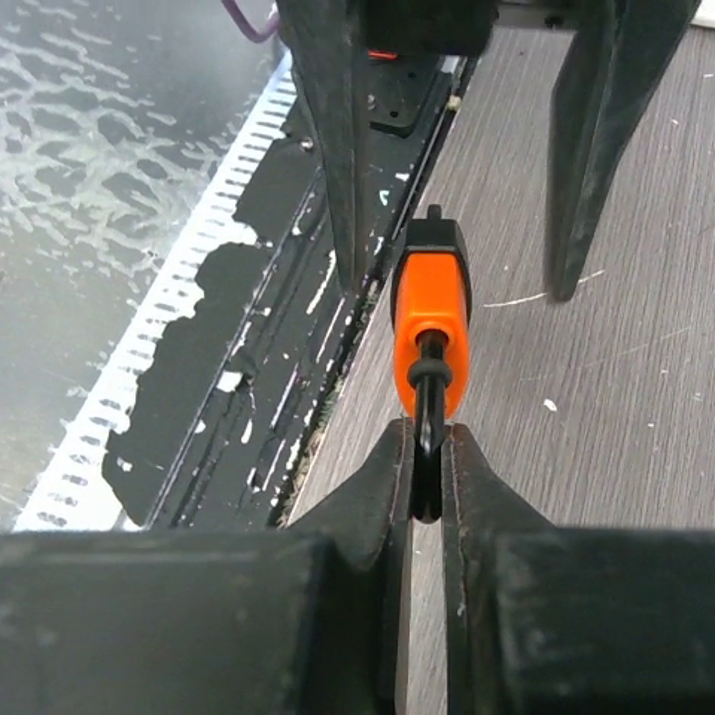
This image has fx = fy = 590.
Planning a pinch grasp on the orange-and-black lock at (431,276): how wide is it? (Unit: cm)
1.8 centimeters.
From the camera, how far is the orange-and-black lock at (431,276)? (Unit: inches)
6.1 inches.
